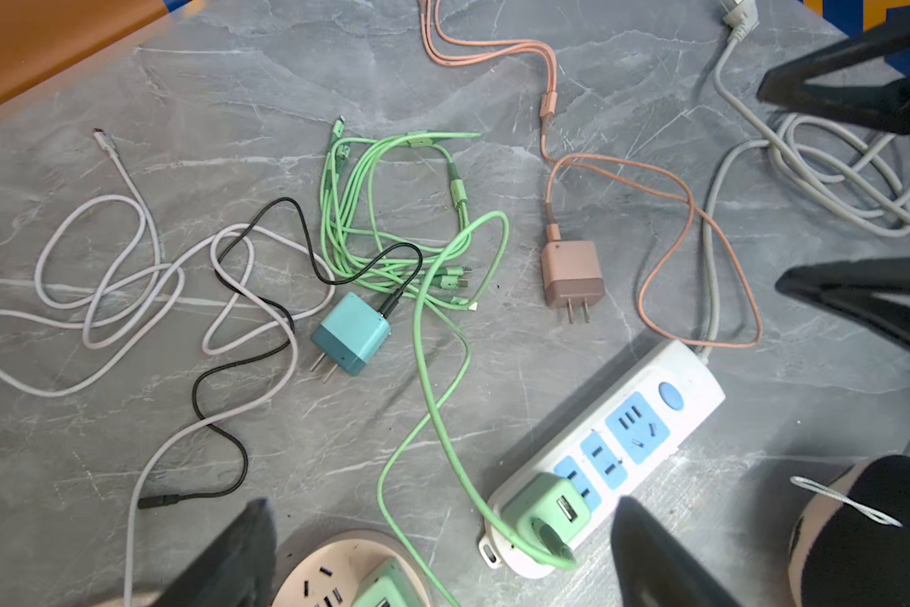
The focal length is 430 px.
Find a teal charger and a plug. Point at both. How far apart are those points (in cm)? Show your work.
Teal charger: at (352, 332), depth ≈ 31.1 cm
Plug: at (573, 282), depth ≈ 33.1 cm
Offset across the image ≈ 16.9 cm
Depth offset = 33.1 - 31.1 = 2.0 cm
Straight-line distance = √(offset across the image² + depth offset²) = √(16.9² + 2.0²) = 17.0 cm
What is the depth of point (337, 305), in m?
0.317
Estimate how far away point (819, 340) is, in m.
0.351
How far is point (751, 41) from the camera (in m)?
0.457
